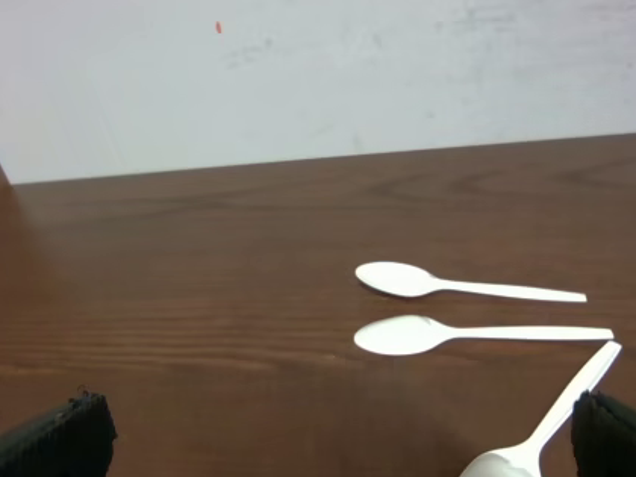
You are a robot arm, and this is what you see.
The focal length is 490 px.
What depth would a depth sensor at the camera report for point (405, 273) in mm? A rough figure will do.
384

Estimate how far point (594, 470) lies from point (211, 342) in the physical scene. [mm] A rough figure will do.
308

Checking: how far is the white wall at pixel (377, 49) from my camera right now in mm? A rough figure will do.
530

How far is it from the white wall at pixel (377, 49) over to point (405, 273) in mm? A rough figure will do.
273

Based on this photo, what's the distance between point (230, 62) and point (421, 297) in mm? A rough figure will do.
355

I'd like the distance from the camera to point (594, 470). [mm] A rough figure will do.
84

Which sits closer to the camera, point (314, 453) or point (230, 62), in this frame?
point (314, 453)

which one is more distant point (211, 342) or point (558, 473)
point (211, 342)

